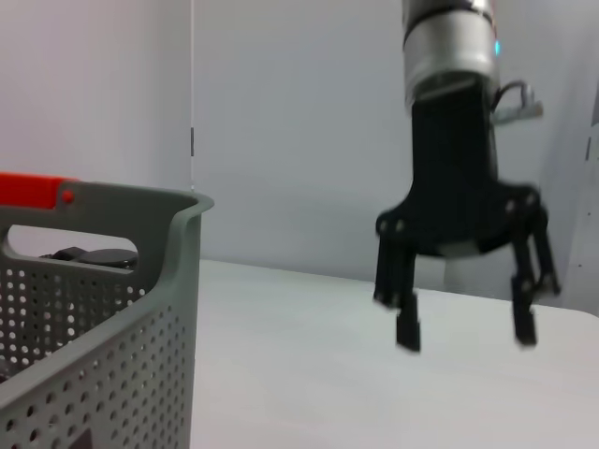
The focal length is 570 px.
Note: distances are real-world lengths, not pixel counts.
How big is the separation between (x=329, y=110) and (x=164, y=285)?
56.8cm

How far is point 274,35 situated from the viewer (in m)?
0.808

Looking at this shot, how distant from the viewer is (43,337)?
0.439 meters

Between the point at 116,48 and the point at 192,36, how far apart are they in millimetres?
183

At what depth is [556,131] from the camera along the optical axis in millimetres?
797

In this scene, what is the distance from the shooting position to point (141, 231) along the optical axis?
393 mm

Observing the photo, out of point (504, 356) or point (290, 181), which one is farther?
point (290, 181)

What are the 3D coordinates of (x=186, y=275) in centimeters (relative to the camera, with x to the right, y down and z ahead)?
(-6.2, 2.8, 33.3)

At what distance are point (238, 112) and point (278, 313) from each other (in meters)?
0.323

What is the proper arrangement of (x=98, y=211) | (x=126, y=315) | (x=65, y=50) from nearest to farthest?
(x=126, y=315) < (x=98, y=211) < (x=65, y=50)

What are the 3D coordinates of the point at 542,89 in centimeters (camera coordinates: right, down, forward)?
(33.9, -18.9, 78.5)

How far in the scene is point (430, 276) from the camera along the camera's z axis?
2.765 ft

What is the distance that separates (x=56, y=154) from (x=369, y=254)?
18.00 inches

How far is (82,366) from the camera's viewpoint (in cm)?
23.8

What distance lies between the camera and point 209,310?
688 millimetres

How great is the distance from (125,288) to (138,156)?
370 mm

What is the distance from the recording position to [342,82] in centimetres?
80.4

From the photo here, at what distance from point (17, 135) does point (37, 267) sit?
170 mm

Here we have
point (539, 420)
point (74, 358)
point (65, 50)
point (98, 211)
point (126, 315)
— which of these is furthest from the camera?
point (65, 50)

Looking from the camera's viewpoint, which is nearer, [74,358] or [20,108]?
[74,358]

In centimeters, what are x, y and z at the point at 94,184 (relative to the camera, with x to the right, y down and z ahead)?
(-13.9, -3.0, 40.3)

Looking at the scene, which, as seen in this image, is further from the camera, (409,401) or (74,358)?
(409,401)

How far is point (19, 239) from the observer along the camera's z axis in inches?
21.74
